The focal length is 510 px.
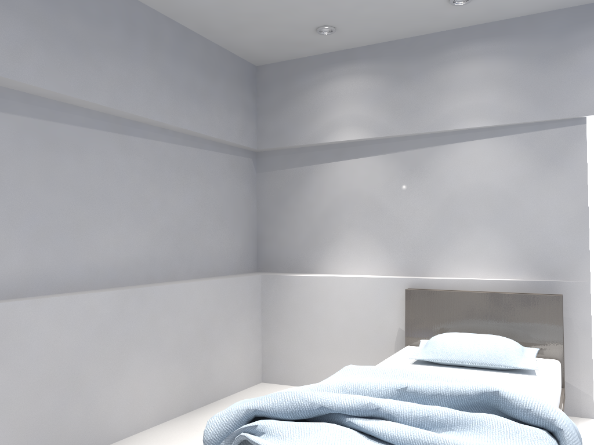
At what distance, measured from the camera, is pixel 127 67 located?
322 centimetres

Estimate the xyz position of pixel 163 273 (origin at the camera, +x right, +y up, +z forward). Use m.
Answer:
(-0.94, -0.36, 3.64)

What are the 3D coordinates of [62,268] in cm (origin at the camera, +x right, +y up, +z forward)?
(-134, -26, 293)

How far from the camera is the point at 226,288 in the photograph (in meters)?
3.95

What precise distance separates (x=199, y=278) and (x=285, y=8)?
204cm

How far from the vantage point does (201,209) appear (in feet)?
13.2

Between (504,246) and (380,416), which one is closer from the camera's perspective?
(380,416)

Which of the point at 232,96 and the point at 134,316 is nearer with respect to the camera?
the point at 134,316

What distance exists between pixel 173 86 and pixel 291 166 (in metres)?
1.32

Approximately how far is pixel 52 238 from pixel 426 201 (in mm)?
2602

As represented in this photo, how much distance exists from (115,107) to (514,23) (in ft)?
9.11

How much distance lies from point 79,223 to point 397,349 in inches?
94.6

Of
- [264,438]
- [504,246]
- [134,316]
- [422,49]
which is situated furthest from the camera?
[422,49]

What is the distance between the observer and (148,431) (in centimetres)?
322

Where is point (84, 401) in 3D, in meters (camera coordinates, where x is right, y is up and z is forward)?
(-1.19, -1.01, 2.89)

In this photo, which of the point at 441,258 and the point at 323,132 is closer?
the point at 441,258

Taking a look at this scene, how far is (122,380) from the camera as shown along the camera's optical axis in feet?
10.2

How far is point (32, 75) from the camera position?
2.64m

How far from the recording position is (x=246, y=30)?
382 cm

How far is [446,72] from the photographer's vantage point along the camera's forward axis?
12.6ft

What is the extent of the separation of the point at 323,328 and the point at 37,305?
2161mm

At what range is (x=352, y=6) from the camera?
11.2 ft

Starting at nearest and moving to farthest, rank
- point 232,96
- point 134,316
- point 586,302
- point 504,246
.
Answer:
point 134,316 → point 586,302 → point 504,246 → point 232,96
